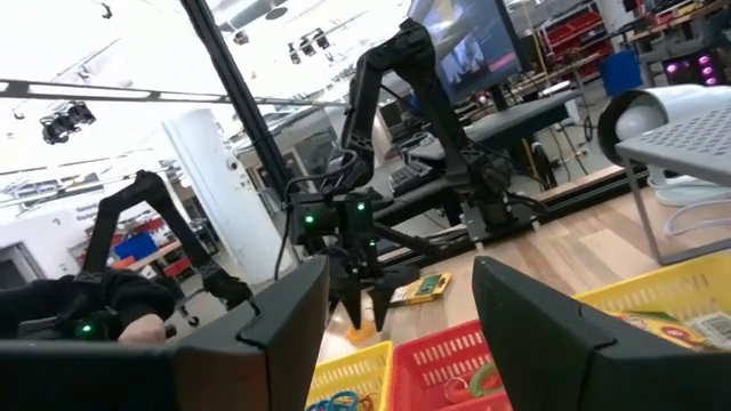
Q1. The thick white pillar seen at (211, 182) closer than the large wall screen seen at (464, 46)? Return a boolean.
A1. false

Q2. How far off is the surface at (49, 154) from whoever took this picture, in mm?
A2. 3855

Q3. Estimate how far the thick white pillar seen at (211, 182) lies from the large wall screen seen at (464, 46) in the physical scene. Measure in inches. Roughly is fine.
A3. 132

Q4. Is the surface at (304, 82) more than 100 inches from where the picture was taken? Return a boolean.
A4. true

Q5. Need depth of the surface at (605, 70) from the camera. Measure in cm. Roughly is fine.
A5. 452

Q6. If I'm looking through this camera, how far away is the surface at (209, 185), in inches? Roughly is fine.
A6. 153

